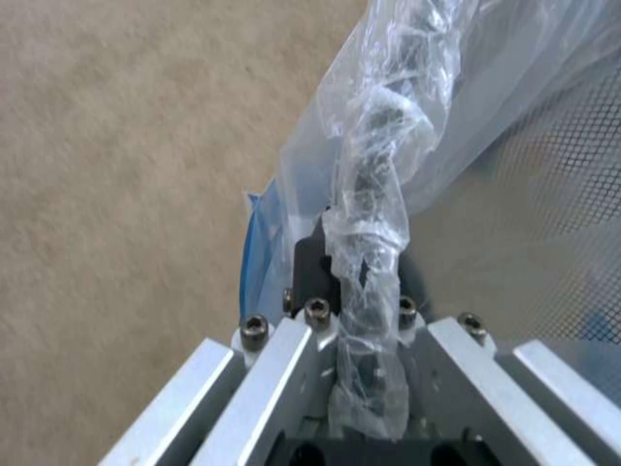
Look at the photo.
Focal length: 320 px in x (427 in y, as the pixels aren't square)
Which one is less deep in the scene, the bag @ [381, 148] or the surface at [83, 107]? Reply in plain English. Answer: The bag @ [381, 148] is in front.
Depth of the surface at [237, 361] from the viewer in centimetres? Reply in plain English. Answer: That's 8.5 centimetres.
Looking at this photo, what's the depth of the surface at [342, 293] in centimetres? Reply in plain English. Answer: The camera is 10.6 centimetres from the surface at [342, 293].
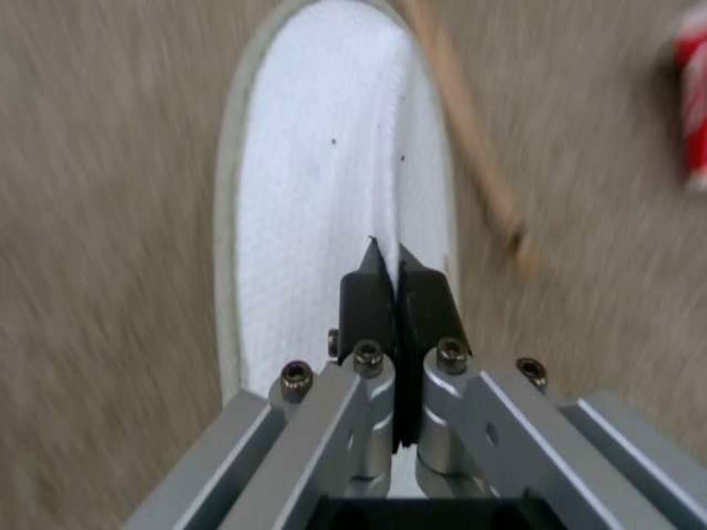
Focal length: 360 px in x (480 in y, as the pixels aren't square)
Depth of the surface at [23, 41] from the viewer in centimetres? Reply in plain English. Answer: That's 12.8 centimetres.
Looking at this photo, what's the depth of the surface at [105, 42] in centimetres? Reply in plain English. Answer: The camera is 13.5 centimetres from the surface at [105, 42].
